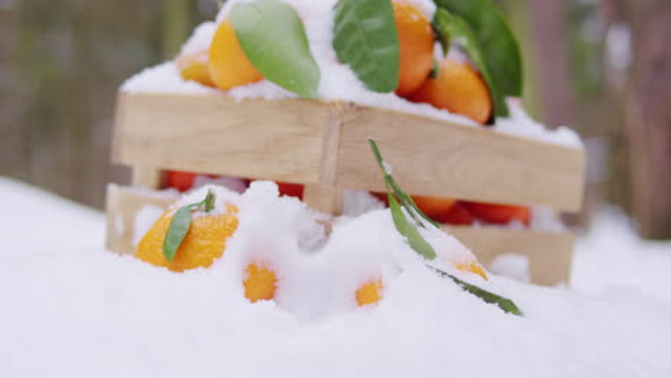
### How long is the orange fruit @ (192, 244), measured along its longest visible side?
a) 283 mm b) 30 mm c) 134 mm d) 64 mm
d)

### Pick the farther one: the crate side panel @ (458, 161) or the orange fruit @ (192, 244).
a) the crate side panel b) the orange fruit
a)

### Measure how far the orange fruit @ (192, 244) and the crate side panel @ (458, 161) are from each other.
a) 233 mm b) 583 mm c) 922 mm d) 368 mm
a)

